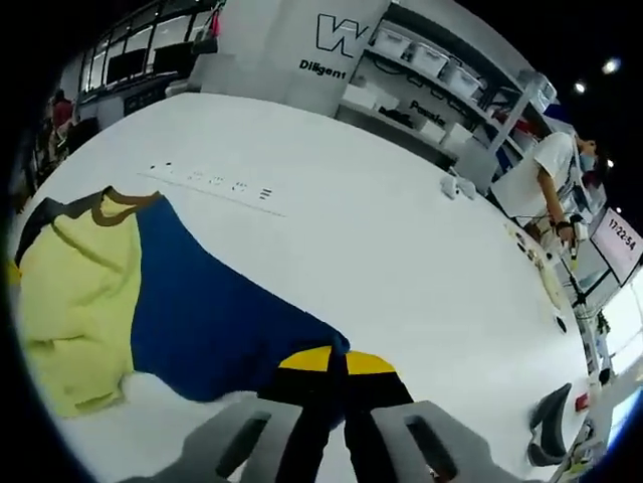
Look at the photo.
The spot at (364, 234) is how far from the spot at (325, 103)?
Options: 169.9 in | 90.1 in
90.1 in
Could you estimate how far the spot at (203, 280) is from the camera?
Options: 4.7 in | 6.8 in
6.8 in
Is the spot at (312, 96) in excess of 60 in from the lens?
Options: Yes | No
Yes
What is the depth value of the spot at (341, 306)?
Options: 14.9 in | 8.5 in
8.5 in
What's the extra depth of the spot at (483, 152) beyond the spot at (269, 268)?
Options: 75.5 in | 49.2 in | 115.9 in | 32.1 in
49.2 in
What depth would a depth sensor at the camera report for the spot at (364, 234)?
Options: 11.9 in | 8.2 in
11.9 in
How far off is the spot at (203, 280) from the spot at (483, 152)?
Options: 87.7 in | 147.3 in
87.7 in
